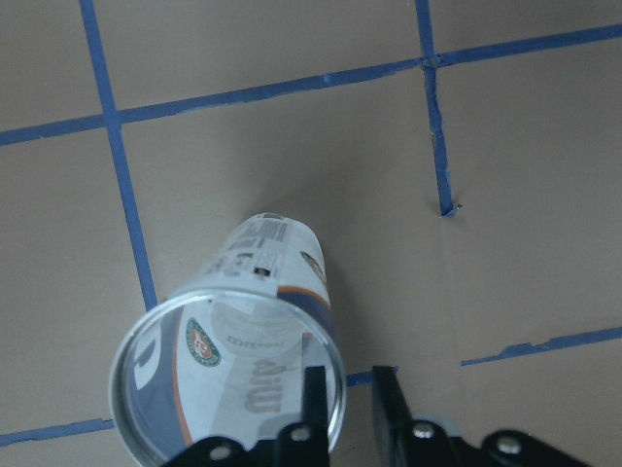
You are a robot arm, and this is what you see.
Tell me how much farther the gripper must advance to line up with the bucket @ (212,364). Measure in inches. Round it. 2 inches
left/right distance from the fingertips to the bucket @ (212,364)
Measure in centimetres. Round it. left 6 centimetres
